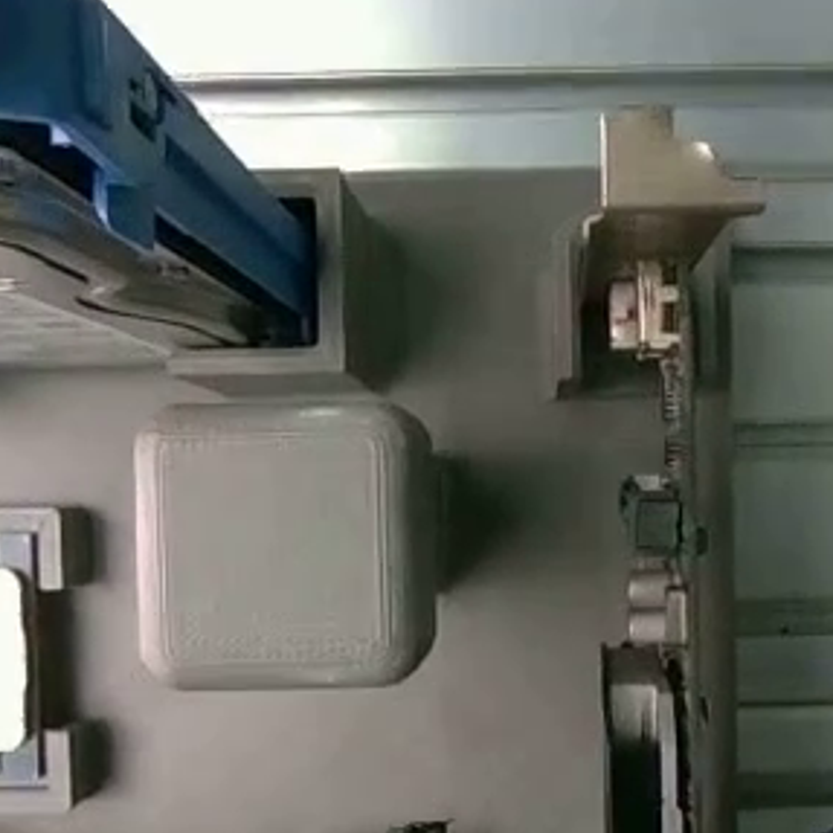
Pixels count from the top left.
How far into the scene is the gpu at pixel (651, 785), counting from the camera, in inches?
It's about 7.1 inches away.
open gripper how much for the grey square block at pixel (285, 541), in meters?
Around 0.030 meters, I'd say.
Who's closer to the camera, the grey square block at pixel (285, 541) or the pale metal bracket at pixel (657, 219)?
The grey square block is nearer.
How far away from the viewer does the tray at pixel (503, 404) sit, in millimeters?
That's 253 millimeters.
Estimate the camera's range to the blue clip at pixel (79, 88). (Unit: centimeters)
Looks like 10.7 centimeters.
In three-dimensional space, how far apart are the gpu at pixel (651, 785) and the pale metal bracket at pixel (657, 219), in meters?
Looks like 0.088 meters.
